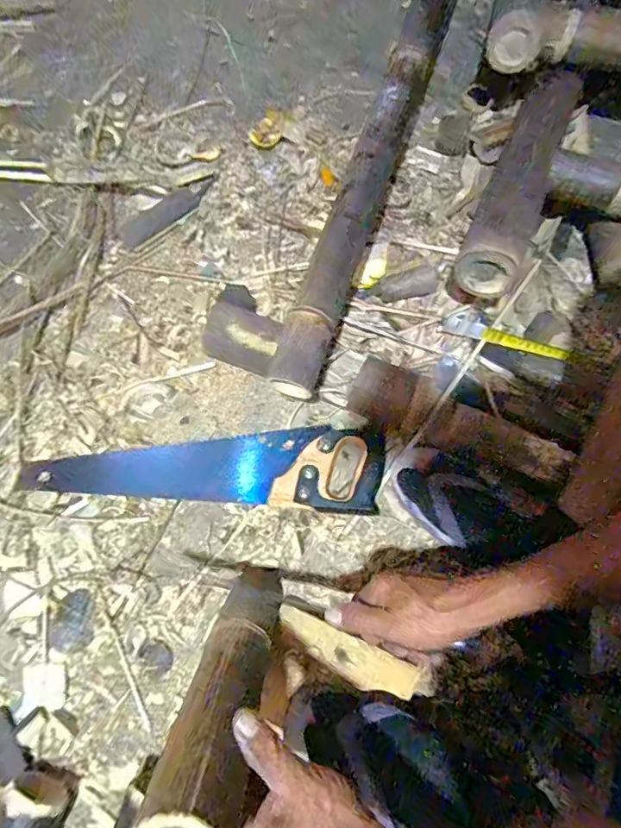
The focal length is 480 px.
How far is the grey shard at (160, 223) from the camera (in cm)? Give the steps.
Opposite edges: (120, 241), (198, 193)
Real size ~ 14.6 cm
Size in pixels = sqrt((198 - 120)**2 + (241 - 193)**2) = 92 px
Depth = focal length * real size / size in pixels = 480 * 14.6 / 92 = 76.2 cm
